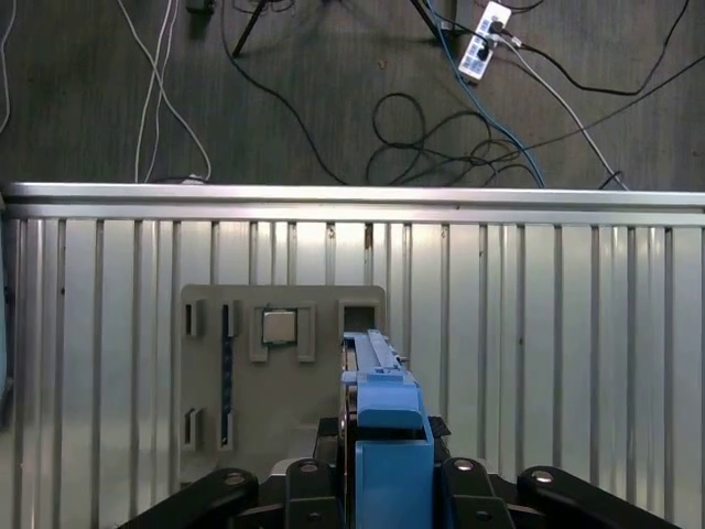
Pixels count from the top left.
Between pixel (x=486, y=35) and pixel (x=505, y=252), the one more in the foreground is pixel (x=505, y=252).
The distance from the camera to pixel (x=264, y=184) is 130.4 centimetres.
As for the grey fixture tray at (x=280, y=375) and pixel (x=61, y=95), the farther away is pixel (x=61, y=95).
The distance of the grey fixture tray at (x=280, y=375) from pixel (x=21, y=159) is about 132.6 centimetres.
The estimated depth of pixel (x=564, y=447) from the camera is 45.5 centimetres.
